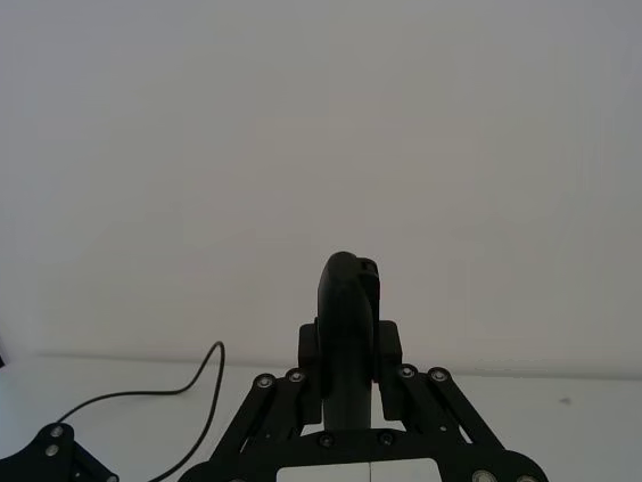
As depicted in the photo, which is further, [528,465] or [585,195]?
[585,195]

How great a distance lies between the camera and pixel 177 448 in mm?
465

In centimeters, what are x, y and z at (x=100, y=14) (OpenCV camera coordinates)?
(-23.1, -23.8, 47.3)

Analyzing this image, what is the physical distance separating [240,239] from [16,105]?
1.045 ft

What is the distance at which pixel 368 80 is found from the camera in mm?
428

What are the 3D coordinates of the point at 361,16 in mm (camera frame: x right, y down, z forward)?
(37, -205, 407)

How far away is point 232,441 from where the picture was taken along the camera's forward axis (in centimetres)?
12.0

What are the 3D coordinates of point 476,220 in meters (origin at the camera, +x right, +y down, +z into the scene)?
(0.159, -0.021, 0.455)

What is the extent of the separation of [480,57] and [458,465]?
0.382 m

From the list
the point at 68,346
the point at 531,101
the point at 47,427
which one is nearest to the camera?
the point at 47,427

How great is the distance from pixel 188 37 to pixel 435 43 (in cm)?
24.7

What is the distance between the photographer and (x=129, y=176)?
54.6 centimetres

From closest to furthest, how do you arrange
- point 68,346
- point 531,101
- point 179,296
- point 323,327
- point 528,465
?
1. point 528,465
2. point 323,327
3. point 531,101
4. point 179,296
5. point 68,346

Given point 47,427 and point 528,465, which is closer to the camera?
point 528,465

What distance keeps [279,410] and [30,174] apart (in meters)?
0.597

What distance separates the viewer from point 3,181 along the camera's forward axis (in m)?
0.602

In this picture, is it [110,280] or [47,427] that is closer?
[47,427]

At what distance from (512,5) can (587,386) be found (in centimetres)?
37.5

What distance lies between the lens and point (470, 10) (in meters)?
0.383

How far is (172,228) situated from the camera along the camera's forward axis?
0.561 metres

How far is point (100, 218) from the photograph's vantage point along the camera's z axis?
1.915 ft

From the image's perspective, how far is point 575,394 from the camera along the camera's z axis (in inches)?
17.26

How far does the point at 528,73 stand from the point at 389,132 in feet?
0.438
